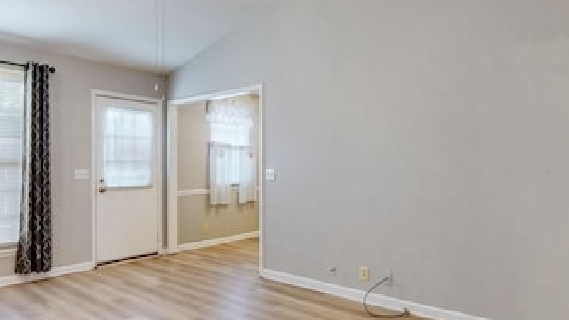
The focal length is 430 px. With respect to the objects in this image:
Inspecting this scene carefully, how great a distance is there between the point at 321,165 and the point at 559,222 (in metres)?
1.90

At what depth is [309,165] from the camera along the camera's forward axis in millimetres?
4261

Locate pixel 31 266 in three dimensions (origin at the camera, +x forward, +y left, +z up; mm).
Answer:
(4101, 2642, -1109)

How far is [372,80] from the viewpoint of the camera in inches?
153

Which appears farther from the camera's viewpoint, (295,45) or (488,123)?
(295,45)

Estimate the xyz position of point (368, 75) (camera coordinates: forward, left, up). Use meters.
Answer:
(3.91, -0.70, 0.70)

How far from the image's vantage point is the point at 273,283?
4.35 meters

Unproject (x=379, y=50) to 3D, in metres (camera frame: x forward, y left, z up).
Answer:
(3.87, -0.77, 0.91)

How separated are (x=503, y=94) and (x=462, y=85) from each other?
287mm

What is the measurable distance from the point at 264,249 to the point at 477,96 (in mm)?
2462

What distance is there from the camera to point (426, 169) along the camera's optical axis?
11.6 ft

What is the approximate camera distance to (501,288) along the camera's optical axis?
316 centimetres

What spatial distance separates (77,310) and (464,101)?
3.48 metres

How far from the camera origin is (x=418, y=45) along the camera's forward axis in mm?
3660

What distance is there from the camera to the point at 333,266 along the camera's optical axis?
404 cm

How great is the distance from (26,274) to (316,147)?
128 inches

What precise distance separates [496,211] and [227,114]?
14.6 feet

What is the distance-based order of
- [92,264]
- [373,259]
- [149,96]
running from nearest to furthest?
[373,259], [92,264], [149,96]

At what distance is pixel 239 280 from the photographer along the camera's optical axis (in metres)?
4.45

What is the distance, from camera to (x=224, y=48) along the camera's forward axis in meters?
5.06

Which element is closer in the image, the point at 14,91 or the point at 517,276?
the point at 517,276

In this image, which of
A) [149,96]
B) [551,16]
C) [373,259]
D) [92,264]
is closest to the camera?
[551,16]

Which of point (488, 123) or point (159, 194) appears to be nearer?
point (488, 123)
